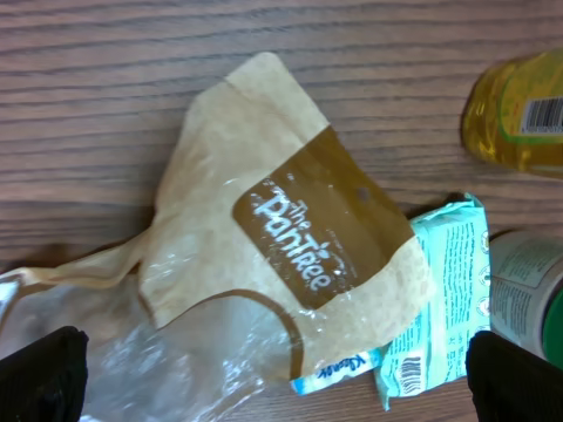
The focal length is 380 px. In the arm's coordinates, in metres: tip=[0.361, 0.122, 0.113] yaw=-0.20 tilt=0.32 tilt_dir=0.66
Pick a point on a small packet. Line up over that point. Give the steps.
Small packet: at (422, 363)
Spot straight below the gripper: (251, 261)
Error right in the picture: about 0.102 m
Error up in the picture: about -0.076 m
Picture right, in the arm's axes = (cos(yaw), sin(yaw)) = (cos(-0.20), sin(-0.20)) = (0.980, -0.199)
Picture up, in the arm's axes = (-sin(yaw), cos(yaw)) = (0.199, 0.980)
Move = error right * picture right + error up * picture up = 0.102 * (0.980, -0.199) + (-0.076) * (0.199, 0.980) = (0.085, -0.095) m
New position = tip + move = (0.361, 0.122) + (0.085, -0.095) = (0.446, 0.027) m
Length of the move = sqrt(0.085^2 + (-0.095)^2) = 0.127 m
Lined up before the move (within 0.02 m)? 0.127 >= 0.02, so no
